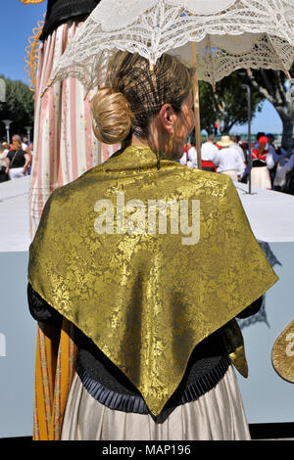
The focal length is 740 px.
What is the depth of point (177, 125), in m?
1.445
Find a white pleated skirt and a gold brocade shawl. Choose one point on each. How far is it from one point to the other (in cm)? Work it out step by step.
White pleated skirt: pixel (176, 426), depth ≈ 142.6 cm
Gold brocade shawl: pixel (148, 264), depth ≈ 137.9 cm
Difference across the image ≈ 32.0 cm
Depth difference = 142.6 − 137.9 = 4.7 cm
Straight-line distance = √(difference across the image² + depth difference²) = √(32.0² + 4.7²) = 32.3 cm
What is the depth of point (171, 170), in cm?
140.1
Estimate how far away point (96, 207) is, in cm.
139.7
